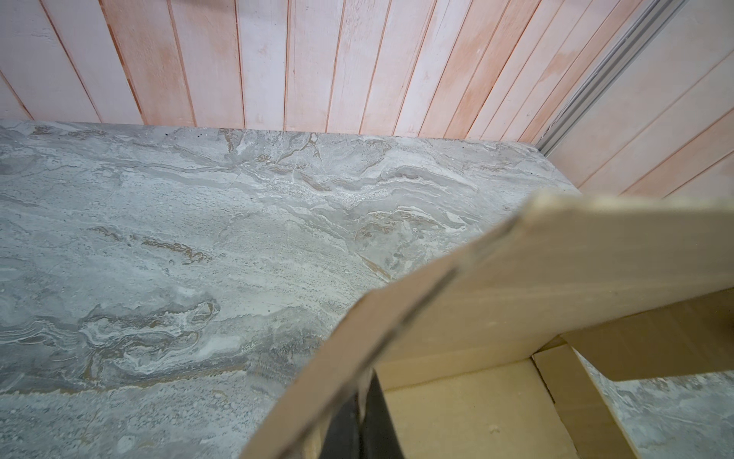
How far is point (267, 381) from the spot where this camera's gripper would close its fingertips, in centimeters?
17.7

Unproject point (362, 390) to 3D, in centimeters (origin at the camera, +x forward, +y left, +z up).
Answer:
(8.1, -0.1, -4.5)

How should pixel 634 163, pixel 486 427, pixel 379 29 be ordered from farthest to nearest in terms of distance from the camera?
pixel 634 163
pixel 379 29
pixel 486 427

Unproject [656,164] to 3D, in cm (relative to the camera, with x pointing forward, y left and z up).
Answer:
(54.8, -63.4, 14.5)

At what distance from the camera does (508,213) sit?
1.590 feet

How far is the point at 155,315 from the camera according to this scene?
240 mm

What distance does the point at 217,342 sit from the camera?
0.241 metres

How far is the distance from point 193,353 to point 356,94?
1.407ft

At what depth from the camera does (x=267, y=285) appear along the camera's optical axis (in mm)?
285

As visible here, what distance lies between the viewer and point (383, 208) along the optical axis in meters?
0.403

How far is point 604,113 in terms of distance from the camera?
0.609 meters

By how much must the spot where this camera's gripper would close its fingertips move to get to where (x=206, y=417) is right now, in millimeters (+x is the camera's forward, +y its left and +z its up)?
(114, 123, -86)

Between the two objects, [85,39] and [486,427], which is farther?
[85,39]

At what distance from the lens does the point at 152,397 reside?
207mm

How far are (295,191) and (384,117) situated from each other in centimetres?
25.4

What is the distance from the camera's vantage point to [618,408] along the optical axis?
0.309 meters

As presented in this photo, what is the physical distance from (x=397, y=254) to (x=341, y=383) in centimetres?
28.4

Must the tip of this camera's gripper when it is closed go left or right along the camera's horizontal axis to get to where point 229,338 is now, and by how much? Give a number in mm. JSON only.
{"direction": "left", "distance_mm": 123}

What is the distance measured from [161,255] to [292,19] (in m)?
0.330

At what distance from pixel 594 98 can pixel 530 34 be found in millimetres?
275

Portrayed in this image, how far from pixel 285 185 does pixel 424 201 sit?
22.7cm

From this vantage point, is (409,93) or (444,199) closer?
(444,199)

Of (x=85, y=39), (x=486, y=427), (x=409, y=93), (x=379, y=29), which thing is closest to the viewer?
(x=486, y=427)

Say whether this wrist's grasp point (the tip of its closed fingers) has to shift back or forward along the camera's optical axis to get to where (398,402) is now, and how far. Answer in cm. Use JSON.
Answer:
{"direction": "forward", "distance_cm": 14.6}

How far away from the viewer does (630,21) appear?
1.758 ft

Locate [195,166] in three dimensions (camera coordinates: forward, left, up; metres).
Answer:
(0.356, 0.226, 0.091)
